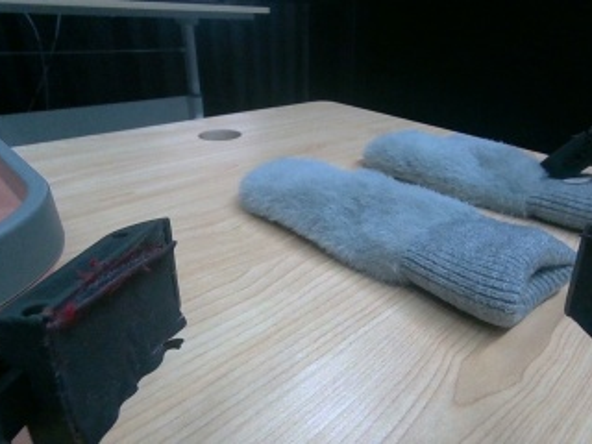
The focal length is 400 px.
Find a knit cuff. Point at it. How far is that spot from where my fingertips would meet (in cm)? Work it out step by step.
Where the fingertips would meet: at (369, 248), depth: about 11.4 cm
Knit cuff: at (491, 263), depth: about 18.7 cm
Forward = object depth - fingertip depth = 18.7 - 11.4 = 7.3 cm
Right of the fingertips: about 6.3 cm
Down from the fingertips: about 1.2 cm
Total distance = sqrt(forward^2 + right^2 + down^2) = sqrt(7.3^2 + 6.3^2 + 1.2^2) = 9.7 cm
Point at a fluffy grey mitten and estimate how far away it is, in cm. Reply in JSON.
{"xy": [398, 230], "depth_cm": 23.0}
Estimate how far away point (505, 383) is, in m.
0.166
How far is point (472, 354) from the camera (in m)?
0.180
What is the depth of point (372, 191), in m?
0.264
